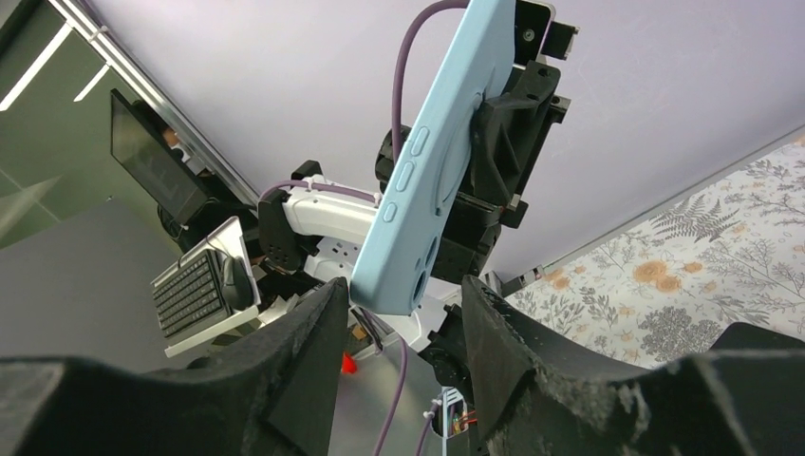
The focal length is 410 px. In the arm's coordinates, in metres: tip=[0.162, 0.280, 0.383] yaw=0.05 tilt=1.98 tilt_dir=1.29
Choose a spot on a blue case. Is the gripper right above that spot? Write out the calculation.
Blue case: at (401, 246)
Spot straight below the gripper: (404, 283)
Gap right in the picture ≈ 0.007 m
Gap up in the picture ≈ 0.003 m
Picture right, in the arm's axes = (cos(yaw), sin(yaw)) = (cos(0.05), sin(0.05)) = (0.999, 0.050)
Picture up, in the arm's axes = (-sin(yaw), cos(yaw)) = (-0.050, 0.999)
Move = gap right × picture right + gap up × picture up = 0.007 × (0.999, 0.050) + 0.003 × (-0.050, 0.999) = (0.007, 0.003) m
Target = tip + move = (0.162, 0.280) + (0.007, 0.003) = (0.169, 0.283) m
Length of the move = √(0.007² + 0.003²) = 0.008 m
Lined up (within 0.02 m)? 0.008 < 0.02, so yes
